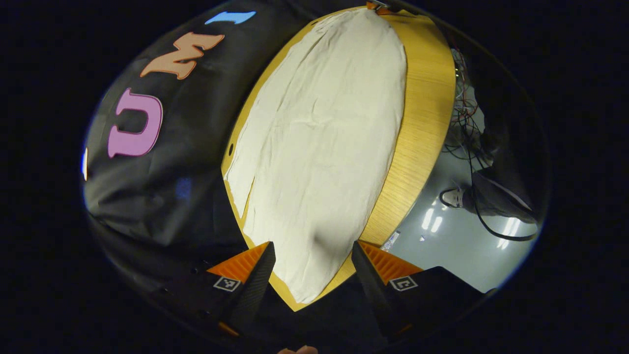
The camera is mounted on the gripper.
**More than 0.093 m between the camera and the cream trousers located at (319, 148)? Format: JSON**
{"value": true}

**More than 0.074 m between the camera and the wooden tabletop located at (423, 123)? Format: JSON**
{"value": true}

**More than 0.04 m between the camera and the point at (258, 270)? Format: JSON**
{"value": true}

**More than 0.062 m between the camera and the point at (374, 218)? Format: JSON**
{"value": true}

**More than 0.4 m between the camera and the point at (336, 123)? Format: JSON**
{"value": false}

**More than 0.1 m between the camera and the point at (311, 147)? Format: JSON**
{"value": true}

